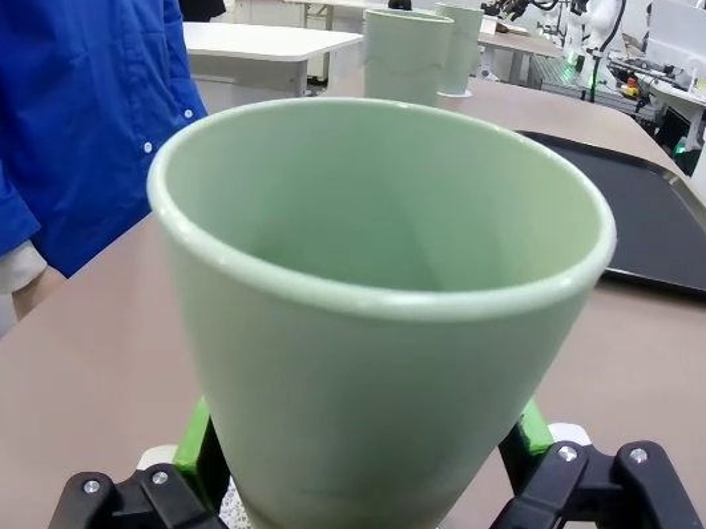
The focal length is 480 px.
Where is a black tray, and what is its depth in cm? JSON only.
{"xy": [673, 247], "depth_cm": 41.3}
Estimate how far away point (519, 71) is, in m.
4.243
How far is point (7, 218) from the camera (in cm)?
39.9
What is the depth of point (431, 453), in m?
0.075
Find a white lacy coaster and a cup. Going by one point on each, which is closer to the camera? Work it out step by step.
White lacy coaster: pixel (233, 515), depth ≈ 16.9 cm
Cup: pixel (407, 43), depth ≈ 41.7 cm
Compare the depths: 16.9 < 41.7
Closer: white lacy coaster
